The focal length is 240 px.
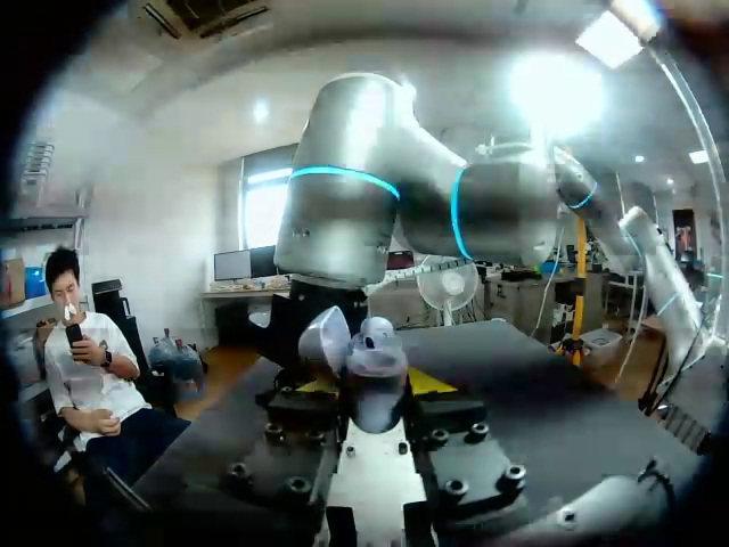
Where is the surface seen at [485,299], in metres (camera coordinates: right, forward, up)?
(0.893, 1.786, -0.164)

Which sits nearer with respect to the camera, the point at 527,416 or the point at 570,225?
the point at 527,416

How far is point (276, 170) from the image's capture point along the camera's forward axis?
279.7cm

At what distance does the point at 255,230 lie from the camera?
2.94 meters

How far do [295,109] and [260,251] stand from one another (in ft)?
5.38

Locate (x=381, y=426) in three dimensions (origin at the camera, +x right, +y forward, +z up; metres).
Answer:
(0.003, 0.096, -0.068)

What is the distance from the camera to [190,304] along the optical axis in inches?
83.71

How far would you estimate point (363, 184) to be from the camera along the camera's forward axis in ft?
0.53

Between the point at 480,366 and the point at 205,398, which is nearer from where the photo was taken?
the point at 480,366

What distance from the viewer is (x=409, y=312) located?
2.67m

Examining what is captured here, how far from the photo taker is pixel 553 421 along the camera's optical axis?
8.34 inches

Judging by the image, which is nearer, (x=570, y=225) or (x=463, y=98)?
(x=463, y=98)

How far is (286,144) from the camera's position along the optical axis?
8.564 feet

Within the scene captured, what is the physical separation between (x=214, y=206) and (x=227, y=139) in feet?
3.02

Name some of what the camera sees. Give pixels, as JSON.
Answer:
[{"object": "case", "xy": [376, 370]}, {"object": "lid", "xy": [325, 335]}]

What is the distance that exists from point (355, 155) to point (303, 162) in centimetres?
4.4

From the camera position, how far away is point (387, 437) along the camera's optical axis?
253mm

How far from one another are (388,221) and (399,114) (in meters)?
0.10
